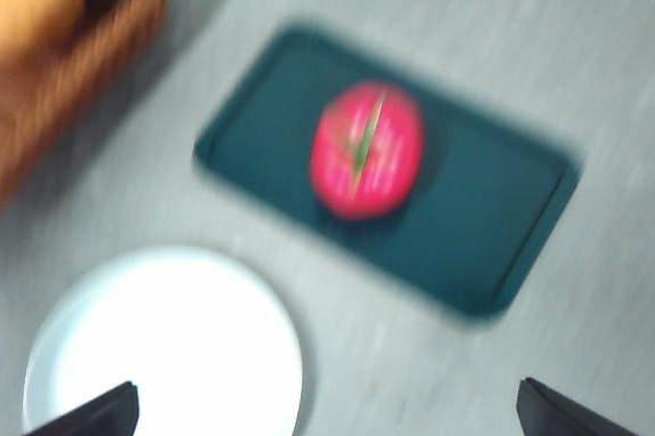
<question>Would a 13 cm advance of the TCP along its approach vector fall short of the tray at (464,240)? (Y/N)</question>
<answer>Y</answer>
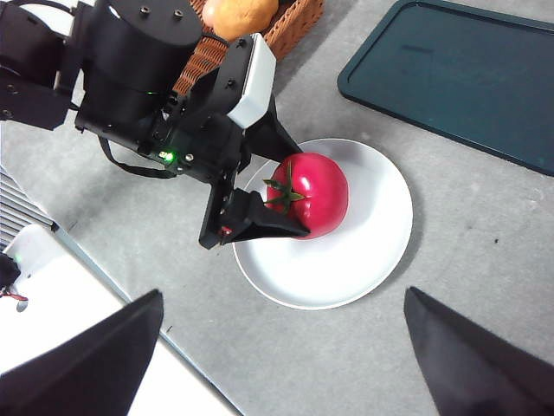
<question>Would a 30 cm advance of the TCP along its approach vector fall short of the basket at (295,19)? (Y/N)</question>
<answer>Y</answer>
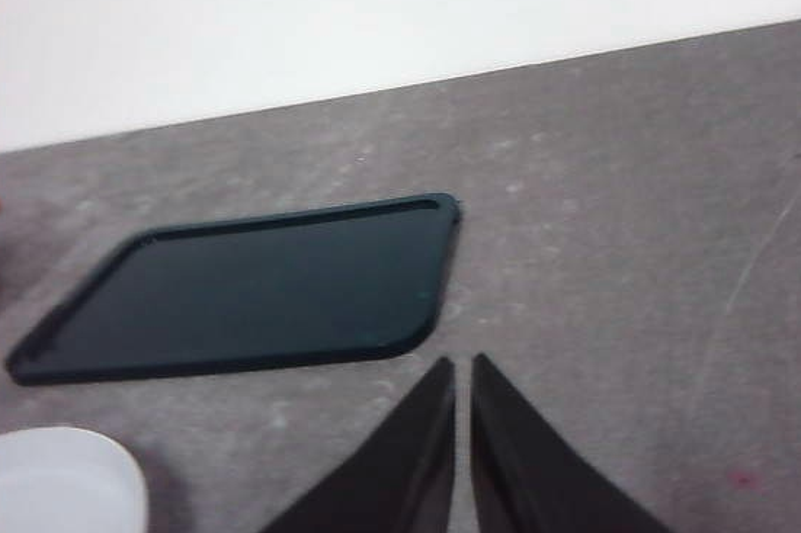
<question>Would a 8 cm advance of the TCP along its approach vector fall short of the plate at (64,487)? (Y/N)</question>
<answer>Y</answer>
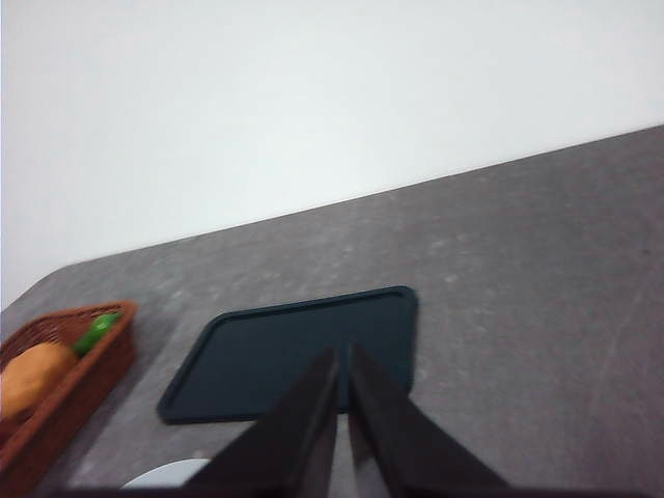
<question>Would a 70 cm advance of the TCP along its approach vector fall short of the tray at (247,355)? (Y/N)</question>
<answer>N</answer>
